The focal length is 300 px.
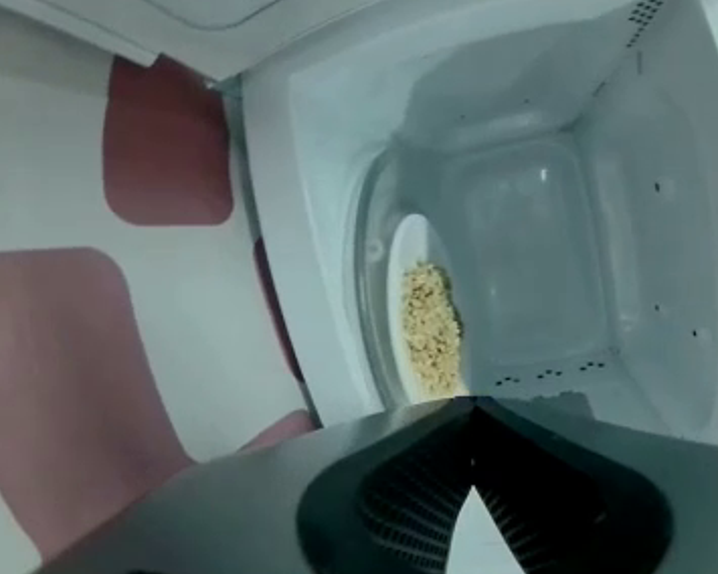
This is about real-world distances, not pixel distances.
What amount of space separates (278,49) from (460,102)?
0.545ft

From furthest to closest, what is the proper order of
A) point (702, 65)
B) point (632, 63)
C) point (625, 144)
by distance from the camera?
1. point (625, 144)
2. point (632, 63)
3. point (702, 65)

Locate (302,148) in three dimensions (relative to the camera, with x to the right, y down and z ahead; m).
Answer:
(-0.027, -0.059, 0.130)

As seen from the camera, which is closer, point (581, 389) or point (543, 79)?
point (543, 79)

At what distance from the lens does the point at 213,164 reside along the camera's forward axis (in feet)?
0.441

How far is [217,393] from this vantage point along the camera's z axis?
120 millimetres

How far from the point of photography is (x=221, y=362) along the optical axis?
0.409 feet

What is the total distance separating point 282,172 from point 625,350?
0.352 m

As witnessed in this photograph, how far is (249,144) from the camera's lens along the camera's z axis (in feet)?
0.437

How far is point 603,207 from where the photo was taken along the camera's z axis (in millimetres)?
228

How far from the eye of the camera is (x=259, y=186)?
0.442 feet

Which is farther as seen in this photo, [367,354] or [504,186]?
[504,186]

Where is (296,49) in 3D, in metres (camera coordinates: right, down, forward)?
(-0.033, -0.096, 0.110)

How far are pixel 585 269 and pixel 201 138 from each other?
14.06 inches

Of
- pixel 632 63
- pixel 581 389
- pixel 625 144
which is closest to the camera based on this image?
pixel 632 63

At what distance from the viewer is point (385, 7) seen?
9.0 centimetres

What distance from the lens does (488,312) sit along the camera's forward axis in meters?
0.335

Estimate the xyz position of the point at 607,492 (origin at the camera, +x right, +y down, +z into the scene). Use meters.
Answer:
(0.045, 0.045, 0.043)

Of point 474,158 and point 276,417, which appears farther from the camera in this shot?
point 474,158

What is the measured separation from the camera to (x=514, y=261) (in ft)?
1.032

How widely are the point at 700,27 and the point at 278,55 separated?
17.6 centimetres

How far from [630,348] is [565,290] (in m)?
0.099

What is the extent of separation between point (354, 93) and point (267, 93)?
45mm
